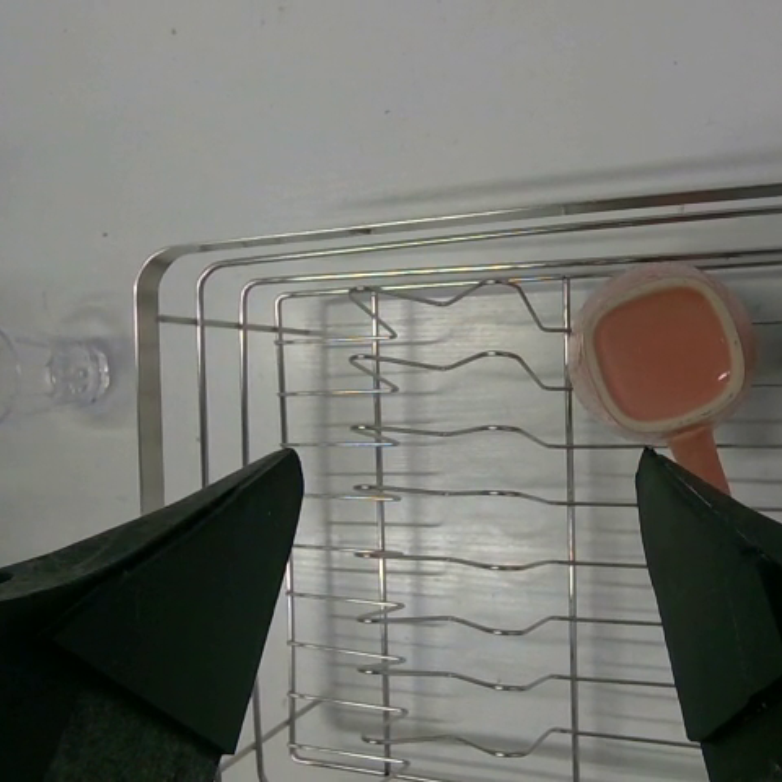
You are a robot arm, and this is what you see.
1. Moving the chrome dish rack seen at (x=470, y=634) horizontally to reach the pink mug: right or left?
Right
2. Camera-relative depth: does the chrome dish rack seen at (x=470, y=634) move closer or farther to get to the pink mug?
Closer
